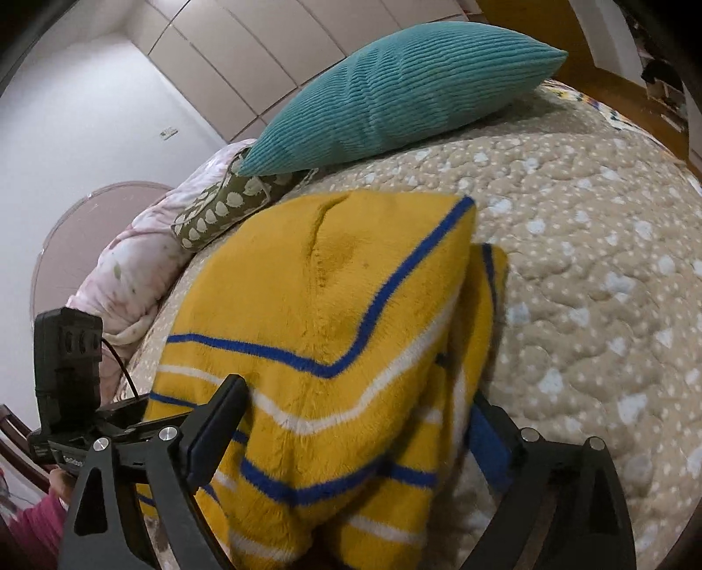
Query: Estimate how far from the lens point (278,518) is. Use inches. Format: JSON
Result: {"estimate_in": 2.8}
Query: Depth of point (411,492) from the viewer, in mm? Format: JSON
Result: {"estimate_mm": 71}
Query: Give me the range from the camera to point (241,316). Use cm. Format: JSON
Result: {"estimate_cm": 13.3}
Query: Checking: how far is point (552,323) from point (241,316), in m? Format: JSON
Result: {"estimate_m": 0.152}
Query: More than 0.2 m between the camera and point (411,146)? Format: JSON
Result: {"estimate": true}
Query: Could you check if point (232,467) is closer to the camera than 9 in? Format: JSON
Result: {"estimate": true}
